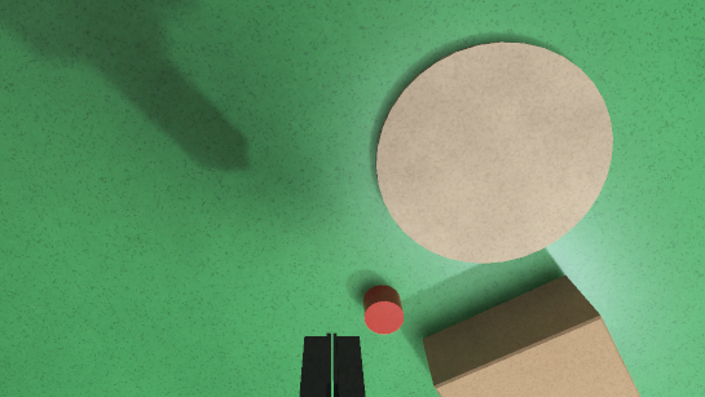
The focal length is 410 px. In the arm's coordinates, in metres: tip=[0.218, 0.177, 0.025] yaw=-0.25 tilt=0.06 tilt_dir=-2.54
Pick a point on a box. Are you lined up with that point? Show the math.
Box: pixel (537, 378)
Where the gripper would land: (336, 250)
Gap right in the image ≈ 0.080 m
Gap up in the image ≈ -0.040 m
Image right, in the arm's axes = (cos(yaw), sin(yaw)) = (cos(-0.25), sin(-0.25)) = (0.969, -0.247)
Image up, in the arm's axes = (-sin(yaw), cos(yaw)) = (0.247, 0.969)
Move = gap right * image right + gap up * image up = 0.080 * (0.969, -0.247) + (-0.040) * (0.247, 0.969) = (0.068, -0.059) m
New position = tip + move = (0.218, 0.177) + (0.068, -0.059) = (0.286, 0.118) m
Length of the move = sqrt(0.068^2 + (-0.059)^2) = 0.090 m
Lined up (within 0.02 m)? 0.090 >= 0.02, so no
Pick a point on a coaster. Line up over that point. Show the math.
Coaster: pixel (493, 151)
Where the gripper would land: (336, 250)
Gap right in the image ≈ 0.061 m
Gap up in the image ≈ 0.047 m
Image right, in the arm's axes = (cos(yaw), sin(yaw)) = (cos(-0.25), sin(-0.25)) = (0.969, -0.247)
Image up, in the arm's axes = (-sin(yaw), cos(yaw)) = (0.247, 0.969)
Move = gap right * image right + gap up * image up = 0.061 * (0.969, -0.247) + 0.047 * (0.247, 0.969) = (0.071, 0.030) m
New position = tip + move = (0.218, 0.177) + (0.071, 0.030) = (0.289, 0.207) m
Length of the move = sqrt(0.071^2 + 0.030^2) = 0.077 m
Lined up already (within 0.02 m)? 0.077 >= 0.02, so no
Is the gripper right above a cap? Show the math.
Cap: pixel (383, 309)
Where the gripper would land: (336, 250)
Gap right in the image ≈ 0.020 m
Gap up in the image ≈ -0.022 m
Image right, in the arm's axes = (cos(yaw), sin(yaw)) = (cos(-0.25), sin(-0.25)) = (0.969, -0.247)
Image up, in the arm's axes = (-sin(yaw), cos(yaw)) = (0.247, 0.969)
Move = gap right * image right + gap up * image up = 0.020 * (0.969, -0.247) + (-0.022) * (0.247, 0.969) = (0.014, -0.026) m
New position = tip + move = (0.218, 0.177) + (0.014, -0.026) = (0.232, 0.151) m
Length of the move = sqrt(0.014^2 + (-0.026)^2) = 0.030 m
Lined up (within 0.02 m)? 0.030 >= 0.02, so no
